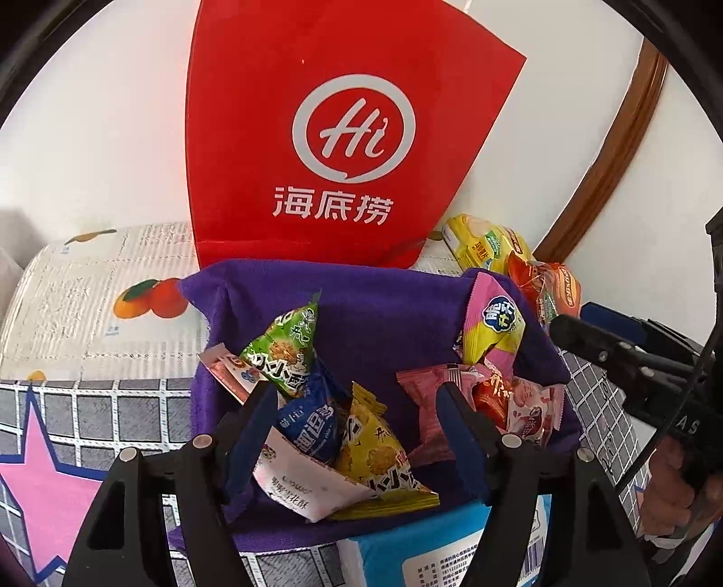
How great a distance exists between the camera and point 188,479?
0.054 meters

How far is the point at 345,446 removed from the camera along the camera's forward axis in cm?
14.2

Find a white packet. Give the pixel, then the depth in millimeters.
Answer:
(307, 487), 125 millimeters

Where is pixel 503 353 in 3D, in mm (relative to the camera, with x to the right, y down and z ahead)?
(133, 35, 226)

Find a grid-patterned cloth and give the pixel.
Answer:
[113, 406]

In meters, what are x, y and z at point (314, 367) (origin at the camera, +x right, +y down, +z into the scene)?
(-0.027, 0.034, 0.174)

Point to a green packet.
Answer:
(285, 347)

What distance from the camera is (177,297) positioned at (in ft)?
0.709

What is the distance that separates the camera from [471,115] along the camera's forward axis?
0.514 feet

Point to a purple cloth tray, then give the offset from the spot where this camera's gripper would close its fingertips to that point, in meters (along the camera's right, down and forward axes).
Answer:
(361, 311), offset (0.005, -0.037, 0.127)

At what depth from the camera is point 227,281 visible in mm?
199

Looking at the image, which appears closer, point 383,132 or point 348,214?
point 383,132

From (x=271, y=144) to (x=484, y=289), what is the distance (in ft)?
0.761

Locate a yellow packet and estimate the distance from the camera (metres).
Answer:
(374, 447), 0.136 metres

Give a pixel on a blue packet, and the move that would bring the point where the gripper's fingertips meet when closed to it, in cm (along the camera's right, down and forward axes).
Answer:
(312, 420), offset (-2.5, 2.4, 1.5)

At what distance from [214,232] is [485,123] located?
0.234 metres

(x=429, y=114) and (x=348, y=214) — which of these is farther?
(x=348, y=214)

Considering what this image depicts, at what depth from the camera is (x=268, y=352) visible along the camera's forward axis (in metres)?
0.172

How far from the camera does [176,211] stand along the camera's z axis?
0.871 ft

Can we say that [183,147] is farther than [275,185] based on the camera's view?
Yes

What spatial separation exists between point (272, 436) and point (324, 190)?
16.9cm

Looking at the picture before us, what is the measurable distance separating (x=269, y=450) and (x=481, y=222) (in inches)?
15.05

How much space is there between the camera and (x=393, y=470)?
13.3 cm
